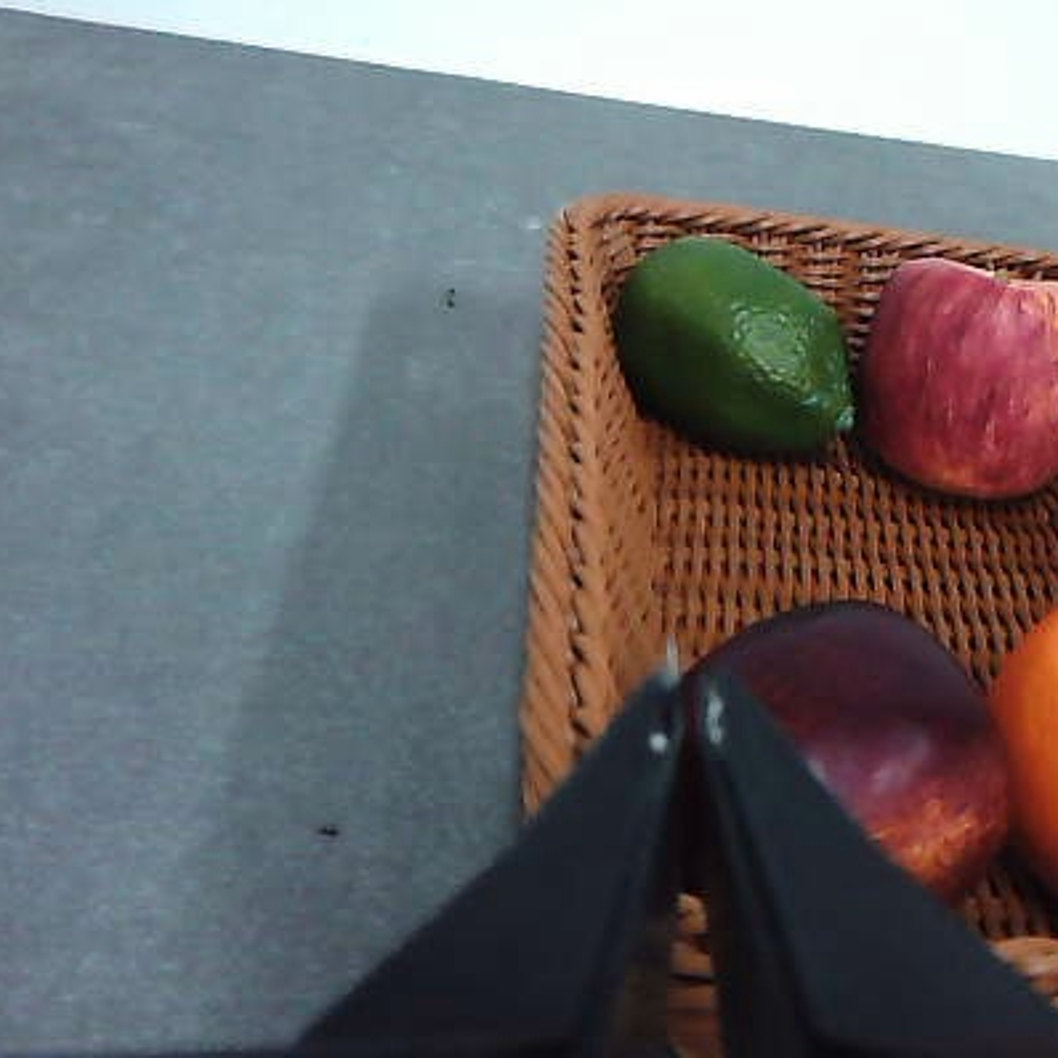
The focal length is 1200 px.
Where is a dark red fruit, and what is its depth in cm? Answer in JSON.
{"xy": [881, 735], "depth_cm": 20.6}
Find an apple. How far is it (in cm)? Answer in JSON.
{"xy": [979, 373], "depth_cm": 34.1}
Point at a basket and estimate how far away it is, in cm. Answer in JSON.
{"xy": [588, 580], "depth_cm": 23.0}
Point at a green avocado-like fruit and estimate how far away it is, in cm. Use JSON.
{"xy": [732, 344], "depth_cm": 35.2}
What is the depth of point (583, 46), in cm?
69.7
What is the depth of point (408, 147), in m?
0.591
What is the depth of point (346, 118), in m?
0.614
